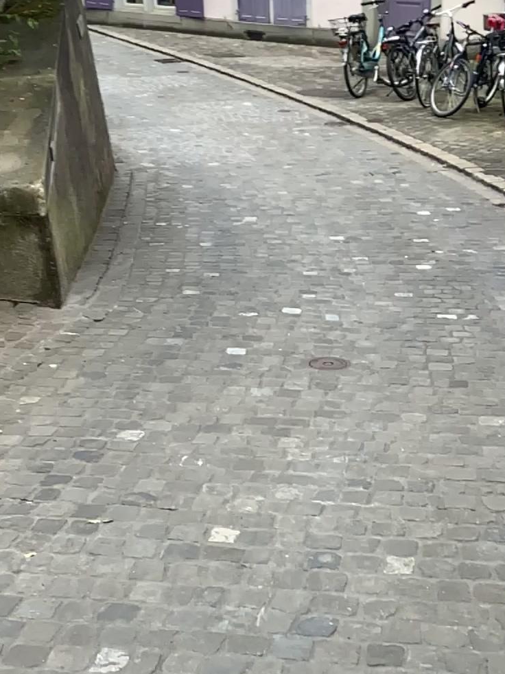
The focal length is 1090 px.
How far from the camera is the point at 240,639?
102 inches

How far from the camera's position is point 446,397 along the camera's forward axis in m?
4.18

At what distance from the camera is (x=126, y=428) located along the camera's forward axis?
3.89 meters

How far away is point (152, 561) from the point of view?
2.96 m

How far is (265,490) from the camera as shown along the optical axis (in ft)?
11.1

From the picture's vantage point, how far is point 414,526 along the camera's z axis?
3.15 metres

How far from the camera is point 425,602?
2734 mm
